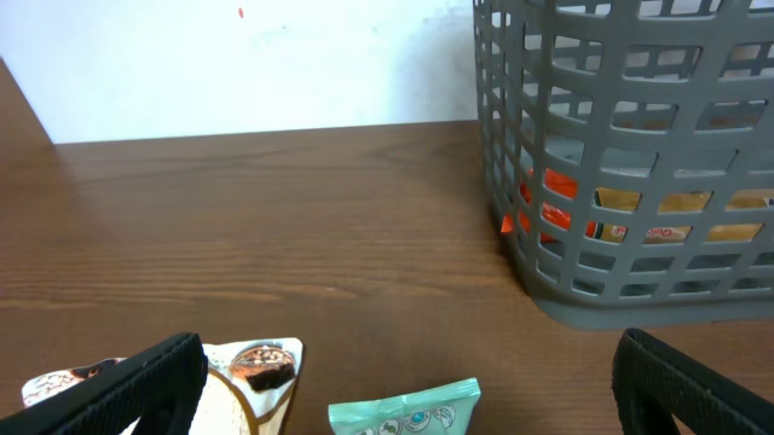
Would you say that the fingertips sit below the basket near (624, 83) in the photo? yes
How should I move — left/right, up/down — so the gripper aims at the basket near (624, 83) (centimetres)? right 9.7, up 5.1
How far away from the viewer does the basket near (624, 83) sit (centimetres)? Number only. 16.0
